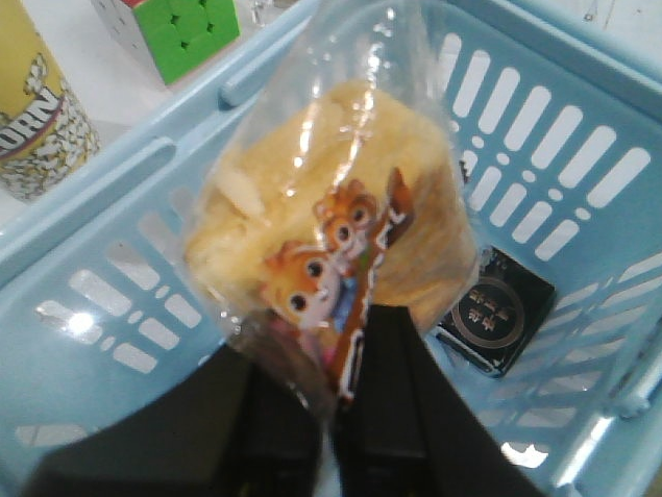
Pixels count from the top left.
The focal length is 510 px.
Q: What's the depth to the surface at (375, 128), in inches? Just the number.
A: 4.1
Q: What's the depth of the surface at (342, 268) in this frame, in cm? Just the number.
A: 8.8
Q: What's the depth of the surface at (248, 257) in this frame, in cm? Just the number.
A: 8.7
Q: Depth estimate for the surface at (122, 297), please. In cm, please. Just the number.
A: 26.5
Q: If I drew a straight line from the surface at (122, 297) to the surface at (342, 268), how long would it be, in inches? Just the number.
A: 8.2
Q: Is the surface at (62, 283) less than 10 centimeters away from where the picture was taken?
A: No
